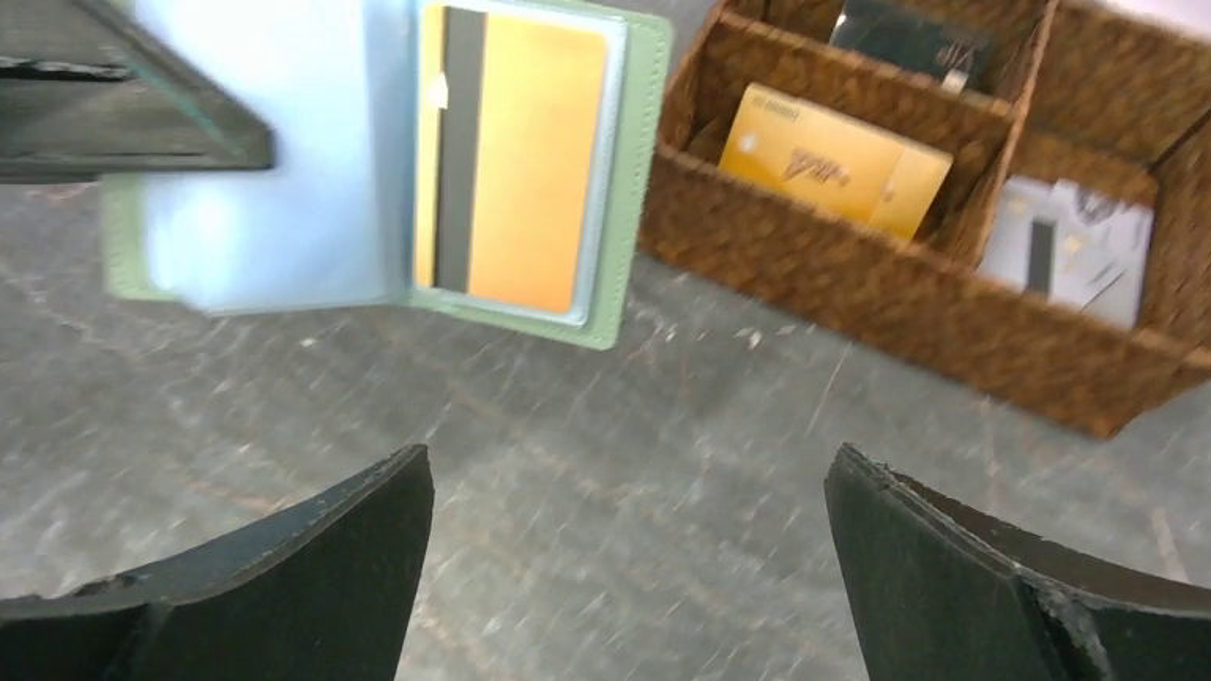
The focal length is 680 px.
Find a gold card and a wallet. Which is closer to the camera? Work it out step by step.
Gold card: at (804, 150), depth: about 35.4 cm
Wallet: at (447, 200), depth: about 21.4 cm
Comparison: 21.4 < 35.4
Closer to the camera: wallet
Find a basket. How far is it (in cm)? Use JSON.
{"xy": [1125, 109], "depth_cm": 37.4}
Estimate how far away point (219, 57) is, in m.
0.183
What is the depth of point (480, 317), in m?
0.228
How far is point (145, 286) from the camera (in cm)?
19.2
